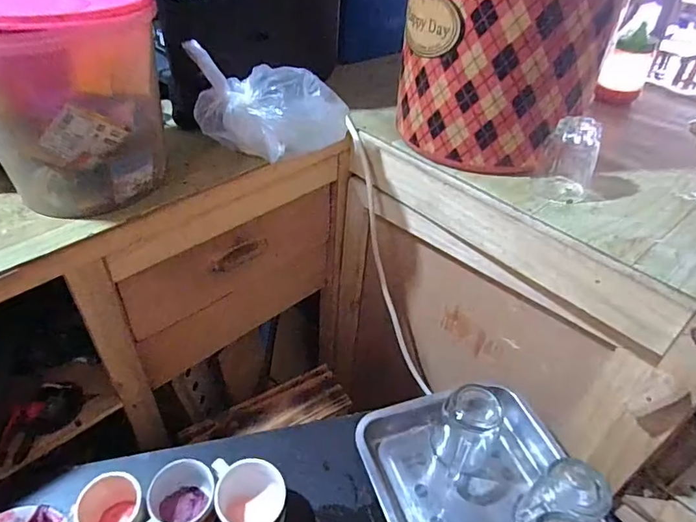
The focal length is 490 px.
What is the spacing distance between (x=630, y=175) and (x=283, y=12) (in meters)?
0.574

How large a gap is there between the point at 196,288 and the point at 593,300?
1.899ft

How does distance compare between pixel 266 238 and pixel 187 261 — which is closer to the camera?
pixel 187 261

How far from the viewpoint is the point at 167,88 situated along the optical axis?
77.7cm

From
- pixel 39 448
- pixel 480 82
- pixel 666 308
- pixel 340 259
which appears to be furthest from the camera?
pixel 340 259

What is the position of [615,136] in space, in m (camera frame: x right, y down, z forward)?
(0.429, -0.202, 0.845)

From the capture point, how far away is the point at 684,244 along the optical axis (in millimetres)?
635

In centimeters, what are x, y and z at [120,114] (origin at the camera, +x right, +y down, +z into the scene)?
(-27.9, -17.9, 56.4)

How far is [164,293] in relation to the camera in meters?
0.776

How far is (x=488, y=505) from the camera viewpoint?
67.6 cm

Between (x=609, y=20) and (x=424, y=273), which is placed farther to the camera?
(x=424, y=273)

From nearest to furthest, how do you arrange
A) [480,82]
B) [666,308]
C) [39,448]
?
[666,308], [480,82], [39,448]

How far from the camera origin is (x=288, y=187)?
80.4cm

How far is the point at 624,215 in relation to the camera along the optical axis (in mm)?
676

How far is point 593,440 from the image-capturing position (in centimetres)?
74.2

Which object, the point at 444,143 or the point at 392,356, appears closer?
the point at 444,143

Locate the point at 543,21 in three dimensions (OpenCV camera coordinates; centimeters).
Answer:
(22.2, -27.7, 59.0)

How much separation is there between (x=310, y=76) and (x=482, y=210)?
31.0 cm

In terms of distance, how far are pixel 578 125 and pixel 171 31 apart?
0.579 metres

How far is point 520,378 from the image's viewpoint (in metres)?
0.826

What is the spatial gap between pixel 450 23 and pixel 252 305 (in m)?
0.590

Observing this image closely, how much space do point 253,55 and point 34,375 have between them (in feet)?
2.193

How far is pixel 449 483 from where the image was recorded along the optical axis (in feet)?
2.291
